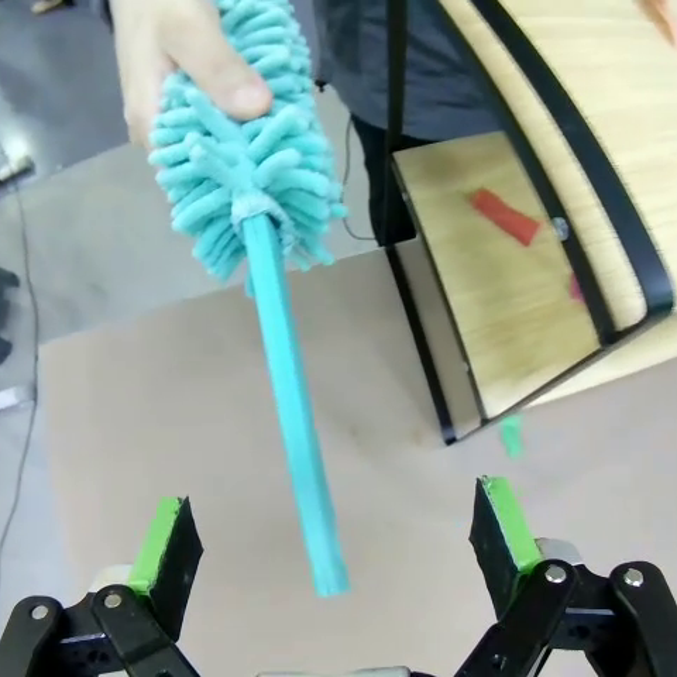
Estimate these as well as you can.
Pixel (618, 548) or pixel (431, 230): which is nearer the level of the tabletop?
pixel (618, 548)

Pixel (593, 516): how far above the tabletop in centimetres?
0.0

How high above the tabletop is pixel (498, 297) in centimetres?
16.1

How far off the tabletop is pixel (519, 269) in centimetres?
16.1

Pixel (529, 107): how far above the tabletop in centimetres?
33.9

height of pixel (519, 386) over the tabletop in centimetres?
16.1

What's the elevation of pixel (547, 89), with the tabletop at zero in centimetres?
35.6

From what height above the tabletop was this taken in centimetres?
46.4

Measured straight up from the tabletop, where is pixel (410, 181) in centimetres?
16.1

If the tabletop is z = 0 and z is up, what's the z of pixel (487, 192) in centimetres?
16.2

